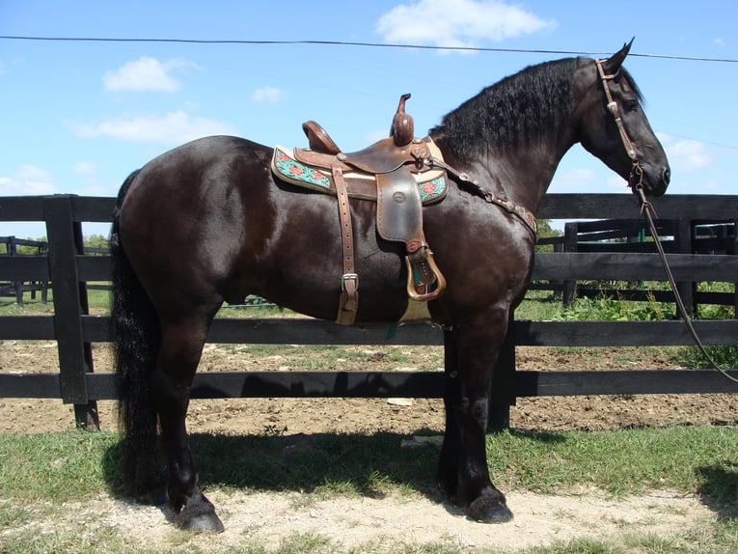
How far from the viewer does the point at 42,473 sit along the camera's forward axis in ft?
11.0

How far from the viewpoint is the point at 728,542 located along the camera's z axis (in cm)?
268

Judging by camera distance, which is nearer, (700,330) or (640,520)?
(640,520)

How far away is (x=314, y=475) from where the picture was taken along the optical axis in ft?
11.3

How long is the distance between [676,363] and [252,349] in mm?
5168

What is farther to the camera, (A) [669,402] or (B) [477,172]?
(A) [669,402]

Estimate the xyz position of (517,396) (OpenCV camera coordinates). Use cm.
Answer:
(109, 88, 413)

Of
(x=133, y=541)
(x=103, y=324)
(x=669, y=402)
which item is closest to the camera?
(x=133, y=541)

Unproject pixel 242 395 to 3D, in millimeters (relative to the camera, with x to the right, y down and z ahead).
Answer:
(-898, 839, 3993)

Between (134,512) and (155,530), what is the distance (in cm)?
26

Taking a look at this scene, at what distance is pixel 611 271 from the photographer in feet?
13.7

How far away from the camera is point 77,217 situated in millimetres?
3998

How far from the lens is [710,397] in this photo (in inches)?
205

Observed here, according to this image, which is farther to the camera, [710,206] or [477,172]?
[710,206]

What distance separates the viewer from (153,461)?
319 cm

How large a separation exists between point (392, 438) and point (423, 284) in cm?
153

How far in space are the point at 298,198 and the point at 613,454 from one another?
102 inches

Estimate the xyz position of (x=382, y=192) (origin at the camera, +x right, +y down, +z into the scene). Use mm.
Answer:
(70, -438, 2916)

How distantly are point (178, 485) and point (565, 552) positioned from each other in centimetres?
195

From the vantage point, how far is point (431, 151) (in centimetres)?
316

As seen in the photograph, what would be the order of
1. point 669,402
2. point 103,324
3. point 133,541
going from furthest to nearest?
1. point 669,402
2. point 103,324
3. point 133,541

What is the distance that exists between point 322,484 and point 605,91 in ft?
9.23

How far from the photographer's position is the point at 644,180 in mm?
3189
